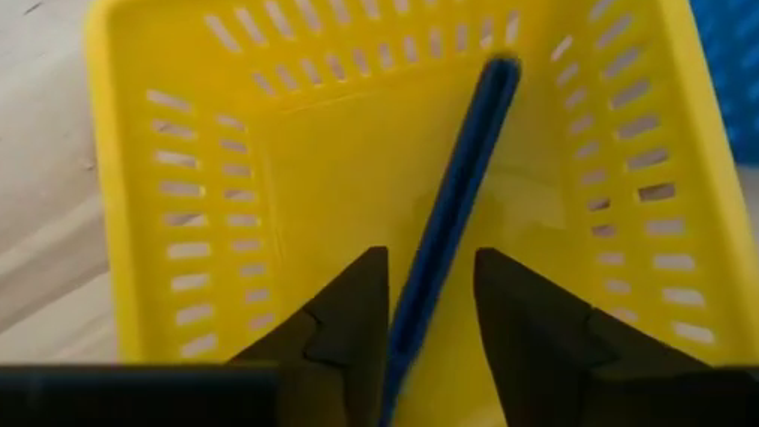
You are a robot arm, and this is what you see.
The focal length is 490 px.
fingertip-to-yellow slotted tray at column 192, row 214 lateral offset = 5.8 centimetres to the left.
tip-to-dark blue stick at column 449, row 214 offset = 0.6 centimetres to the right, 0.4 centimetres up and 2.3 centimetres forward.
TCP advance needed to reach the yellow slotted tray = 1.2 centimetres.
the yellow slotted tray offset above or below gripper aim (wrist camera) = 0.9 centimetres up.
